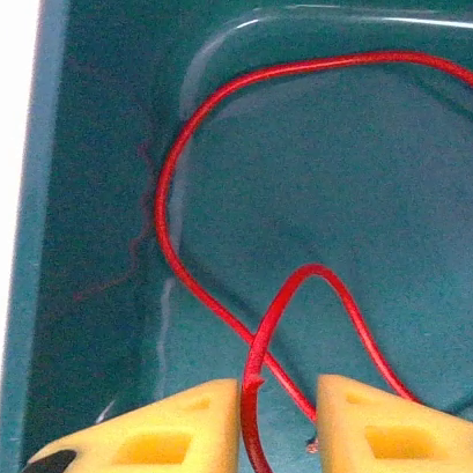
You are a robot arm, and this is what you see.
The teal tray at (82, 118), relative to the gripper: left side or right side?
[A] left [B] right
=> [A] left
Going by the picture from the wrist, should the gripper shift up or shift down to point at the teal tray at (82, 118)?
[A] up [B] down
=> [A] up
